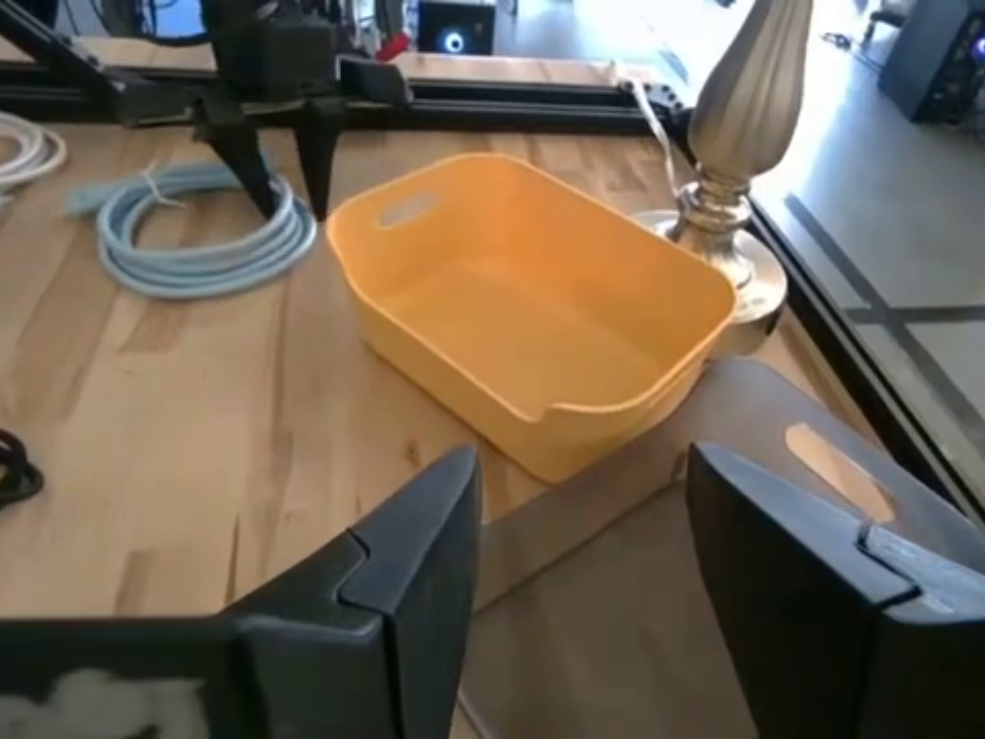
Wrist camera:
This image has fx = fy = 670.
### Figure out whether the yellow bin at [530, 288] lies left or right of the hand.
Left

### What forward advance puts the fingertips level with the yellow bin, in centimeters?
35.0 cm

